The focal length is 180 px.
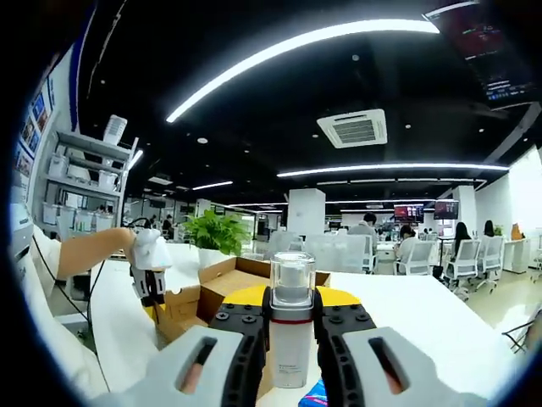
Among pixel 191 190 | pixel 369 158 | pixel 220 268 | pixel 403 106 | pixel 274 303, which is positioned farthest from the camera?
pixel 191 190

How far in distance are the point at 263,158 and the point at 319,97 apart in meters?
2.120

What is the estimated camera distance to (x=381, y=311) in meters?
0.439

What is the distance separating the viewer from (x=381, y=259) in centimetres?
258.1

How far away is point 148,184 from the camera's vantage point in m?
4.547

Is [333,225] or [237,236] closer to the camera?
[237,236]

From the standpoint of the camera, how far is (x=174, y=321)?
20.6cm

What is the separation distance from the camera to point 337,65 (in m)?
1.489

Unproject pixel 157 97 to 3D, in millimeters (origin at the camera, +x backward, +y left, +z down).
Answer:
(-1837, 1971, -1688)

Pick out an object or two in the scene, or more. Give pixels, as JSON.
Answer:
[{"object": "white clear-capped bottle", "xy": [290, 326]}]

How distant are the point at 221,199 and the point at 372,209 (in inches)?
181.50

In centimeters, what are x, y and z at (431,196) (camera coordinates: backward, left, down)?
(-440.1, -478.2, -32.6)

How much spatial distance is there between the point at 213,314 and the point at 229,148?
360.9 cm

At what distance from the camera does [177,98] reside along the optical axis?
197.6cm

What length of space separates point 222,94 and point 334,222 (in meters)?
4.464

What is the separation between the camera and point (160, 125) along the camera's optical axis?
8.282 feet

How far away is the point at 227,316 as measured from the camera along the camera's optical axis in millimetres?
67

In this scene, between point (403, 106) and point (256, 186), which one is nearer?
point (403, 106)
